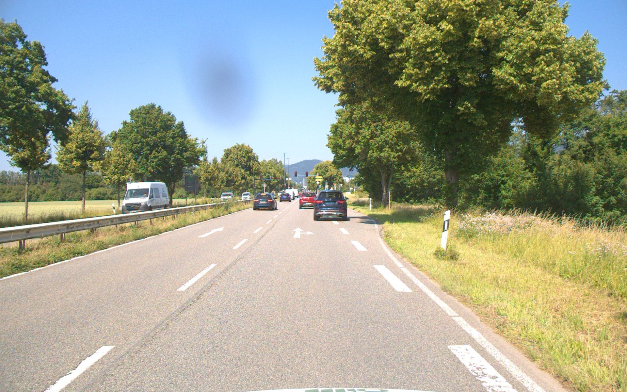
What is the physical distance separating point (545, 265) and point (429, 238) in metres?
7.47

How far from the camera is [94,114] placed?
52103mm

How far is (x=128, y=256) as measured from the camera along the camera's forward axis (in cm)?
1290

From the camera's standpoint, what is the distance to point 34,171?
4059 centimetres

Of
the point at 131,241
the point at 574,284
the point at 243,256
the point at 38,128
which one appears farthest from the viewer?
the point at 38,128

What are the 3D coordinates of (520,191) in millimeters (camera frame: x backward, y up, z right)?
(-35344, 75, 13522)

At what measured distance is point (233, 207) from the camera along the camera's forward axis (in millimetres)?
40917

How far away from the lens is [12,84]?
28.1m

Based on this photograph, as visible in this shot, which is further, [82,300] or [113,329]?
[82,300]

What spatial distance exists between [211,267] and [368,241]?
743cm

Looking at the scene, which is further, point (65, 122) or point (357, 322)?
point (65, 122)

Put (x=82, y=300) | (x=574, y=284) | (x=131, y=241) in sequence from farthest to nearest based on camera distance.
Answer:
(x=131, y=241) > (x=574, y=284) > (x=82, y=300)

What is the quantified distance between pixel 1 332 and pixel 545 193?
1192 inches

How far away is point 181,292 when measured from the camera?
8130 millimetres

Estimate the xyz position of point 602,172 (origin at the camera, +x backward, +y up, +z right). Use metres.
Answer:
(-27.04, 0.97, 14.53)

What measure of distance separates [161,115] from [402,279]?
64804 mm

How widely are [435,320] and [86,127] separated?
169 ft

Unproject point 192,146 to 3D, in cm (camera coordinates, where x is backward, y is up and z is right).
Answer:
(-7484, 620, -1795)

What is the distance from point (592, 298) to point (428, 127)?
18.3 meters

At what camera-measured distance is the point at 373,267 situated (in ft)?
36.0

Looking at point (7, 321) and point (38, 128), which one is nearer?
point (7, 321)

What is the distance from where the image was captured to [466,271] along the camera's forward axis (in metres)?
9.96

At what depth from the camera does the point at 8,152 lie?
40.6 meters
